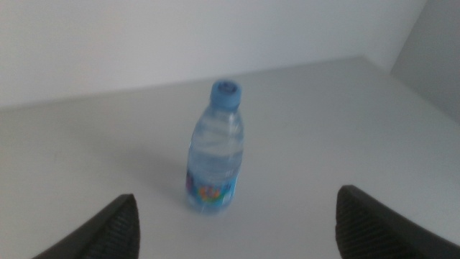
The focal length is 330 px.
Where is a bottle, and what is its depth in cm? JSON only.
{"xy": [216, 178], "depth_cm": 37.1}
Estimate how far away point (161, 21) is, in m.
0.531
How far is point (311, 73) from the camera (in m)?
0.735
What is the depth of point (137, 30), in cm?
52.3
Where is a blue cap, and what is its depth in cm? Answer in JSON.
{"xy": [226, 92], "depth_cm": 31.9}
